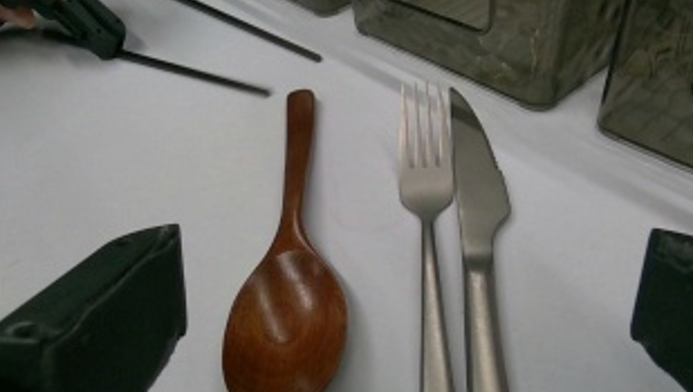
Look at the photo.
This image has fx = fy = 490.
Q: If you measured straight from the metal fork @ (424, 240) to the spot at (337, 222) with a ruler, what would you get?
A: Just about 0.04 m.
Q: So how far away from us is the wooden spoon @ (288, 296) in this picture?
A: It's 0.17 m away.
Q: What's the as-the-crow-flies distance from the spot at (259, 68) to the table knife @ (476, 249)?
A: They're about 0.19 m apart.
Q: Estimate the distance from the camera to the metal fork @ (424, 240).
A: Somewhere near 0.19 m.
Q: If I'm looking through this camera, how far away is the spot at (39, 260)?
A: 0.22 m, roughly.
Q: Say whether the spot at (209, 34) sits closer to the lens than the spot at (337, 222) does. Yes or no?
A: no
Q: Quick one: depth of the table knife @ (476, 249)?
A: 0.18 m or so.
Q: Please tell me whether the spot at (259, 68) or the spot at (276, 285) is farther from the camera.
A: The spot at (259, 68) lies farther out.
